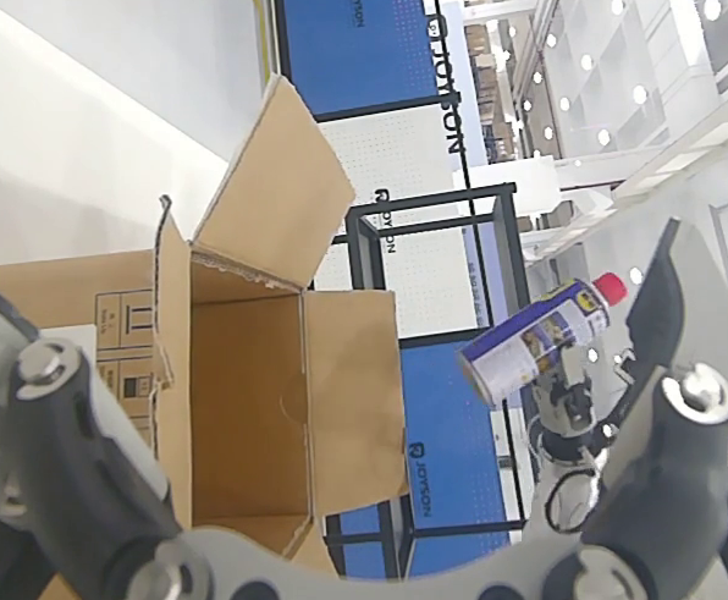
Q1. How far is the spot at pixel (542, 11) away from the spot at pixel (433, 182), in m? Leave out the unit.
A1. 3.50

Q2. What depth would a depth sensor at the camera report for the spot at pixel (665, 146), in m? Leave out the unit.
A2. 5.49

Q3. Of the spot at pixel (412, 141) and the spot at pixel (647, 147), which one is farther from the camera?
A3. spot at pixel (647, 147)

Q4. From the viewpoint of this shot, is the spot at pixel (542, 11) under 4 m away?
A4. no

Q5. farther from camera: the spot at pixel (579, 175) or the spot at pixel (345, 110)?
A5. spot at pixel (579, 175)

Q6. How far off is the spot at pixel (433, 182) from whoever took this picture, in m? Leave out the unit.
A6. 3.34

